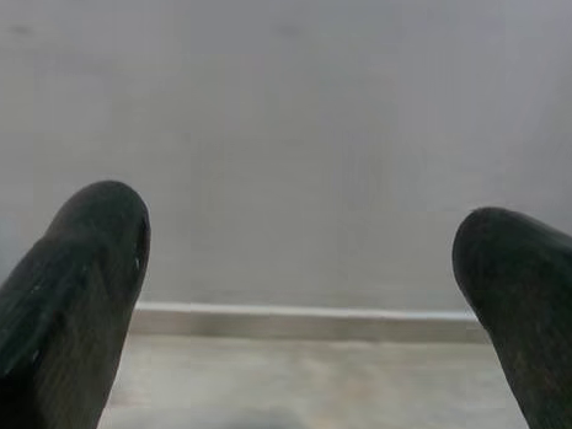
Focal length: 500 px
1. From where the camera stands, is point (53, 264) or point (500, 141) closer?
point (53, 264)
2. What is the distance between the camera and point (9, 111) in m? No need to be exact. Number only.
0.83
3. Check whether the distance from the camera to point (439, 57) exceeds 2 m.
No.
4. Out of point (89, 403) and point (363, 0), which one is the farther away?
point (363, 0)
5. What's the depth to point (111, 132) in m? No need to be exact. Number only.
0.86
